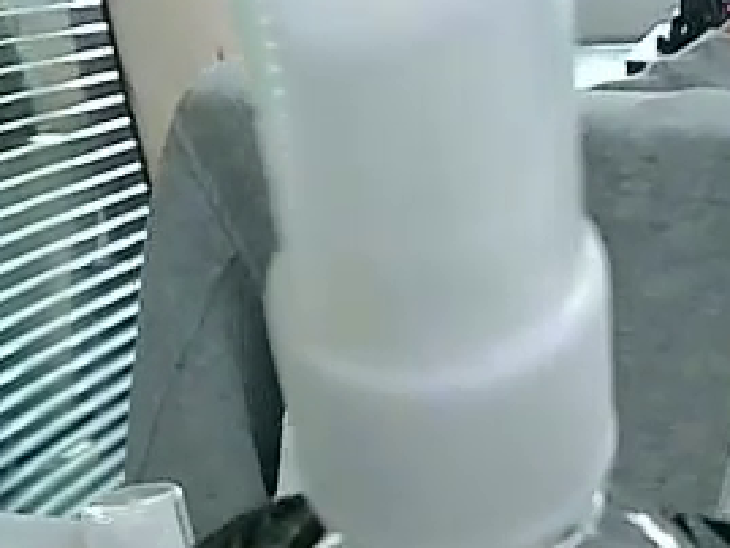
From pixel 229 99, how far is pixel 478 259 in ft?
1.312

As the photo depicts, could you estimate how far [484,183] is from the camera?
0.081 meters

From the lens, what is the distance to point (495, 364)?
0.084 meters

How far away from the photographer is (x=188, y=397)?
1.621 feet

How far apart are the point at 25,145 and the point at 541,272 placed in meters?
1.223

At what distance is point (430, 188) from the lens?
0.080m

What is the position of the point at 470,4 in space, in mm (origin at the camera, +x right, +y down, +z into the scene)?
(7, -17, 77)

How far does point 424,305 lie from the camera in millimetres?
82

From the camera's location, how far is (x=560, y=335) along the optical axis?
0.281 ft

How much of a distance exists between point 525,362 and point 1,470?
1.173 metres

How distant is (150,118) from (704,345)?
0.954m

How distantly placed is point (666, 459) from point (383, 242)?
0.349 metres

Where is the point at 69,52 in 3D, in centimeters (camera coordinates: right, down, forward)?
(-29.4, -22.0, 131.6)

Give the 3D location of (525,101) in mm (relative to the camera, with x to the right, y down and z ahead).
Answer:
(10, -11, 81)

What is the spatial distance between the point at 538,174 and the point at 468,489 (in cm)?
2.3

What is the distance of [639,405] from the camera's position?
16.07 inches

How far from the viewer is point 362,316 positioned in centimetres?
8.4

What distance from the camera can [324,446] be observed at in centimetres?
9.0
